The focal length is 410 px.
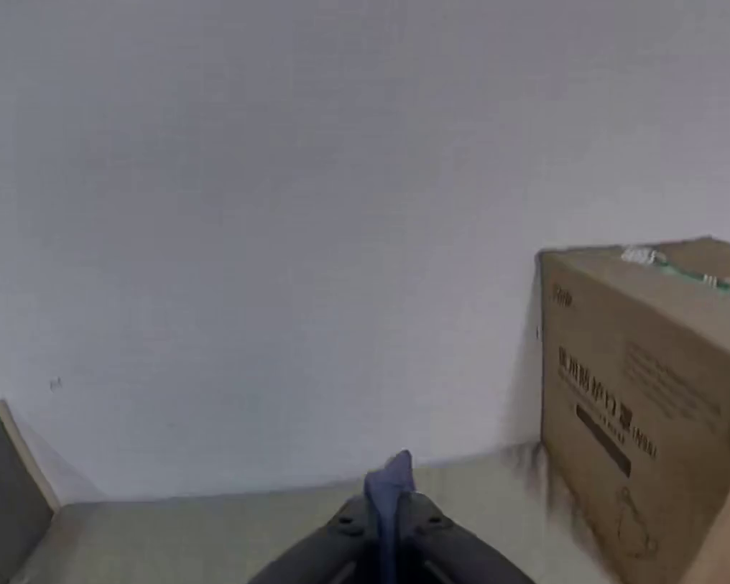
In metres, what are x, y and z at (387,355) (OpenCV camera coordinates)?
(0.050, 0.141, 0.892)

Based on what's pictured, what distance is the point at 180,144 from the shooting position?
2.490ft

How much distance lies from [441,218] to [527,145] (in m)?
0.240

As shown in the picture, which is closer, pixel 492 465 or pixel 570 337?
pixel 570 337

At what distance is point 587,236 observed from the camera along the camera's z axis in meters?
0.826

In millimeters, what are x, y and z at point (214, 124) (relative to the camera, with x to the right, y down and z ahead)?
(-303, -341, 752)

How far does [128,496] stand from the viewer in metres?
0.979

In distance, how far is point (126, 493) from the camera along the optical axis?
977mm

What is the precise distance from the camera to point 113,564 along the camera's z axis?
72.3cm

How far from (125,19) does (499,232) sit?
0.949 metres

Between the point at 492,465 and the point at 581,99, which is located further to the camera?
the point at 492,465

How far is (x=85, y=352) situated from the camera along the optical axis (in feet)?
2.846

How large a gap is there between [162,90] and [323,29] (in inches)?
13.74

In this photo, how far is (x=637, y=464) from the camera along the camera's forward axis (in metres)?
0.522

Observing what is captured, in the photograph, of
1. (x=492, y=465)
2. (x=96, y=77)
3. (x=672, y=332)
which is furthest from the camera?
(x=492, y=465)

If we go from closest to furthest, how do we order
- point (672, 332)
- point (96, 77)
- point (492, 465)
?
point (672, 332), point (96, 77), point (492, 465)

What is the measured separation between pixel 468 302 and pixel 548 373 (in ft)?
0.873

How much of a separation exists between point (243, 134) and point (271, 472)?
2.616 feet

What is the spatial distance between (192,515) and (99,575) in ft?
0.998

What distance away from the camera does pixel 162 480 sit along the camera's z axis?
0.964 m

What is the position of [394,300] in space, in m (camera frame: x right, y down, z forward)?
(0.061, 0.018, 0.860)

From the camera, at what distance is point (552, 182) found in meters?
0.796
